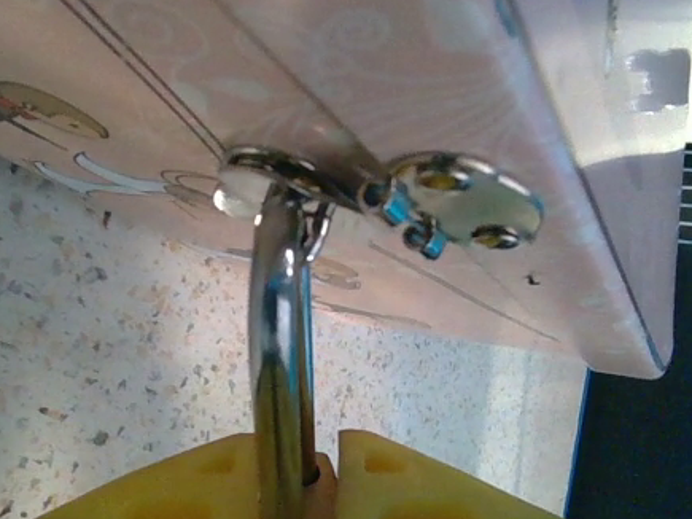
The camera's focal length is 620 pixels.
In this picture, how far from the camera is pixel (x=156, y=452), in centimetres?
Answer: 14.7
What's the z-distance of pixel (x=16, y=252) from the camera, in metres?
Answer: 0.110
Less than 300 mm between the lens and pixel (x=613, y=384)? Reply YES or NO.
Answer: NO
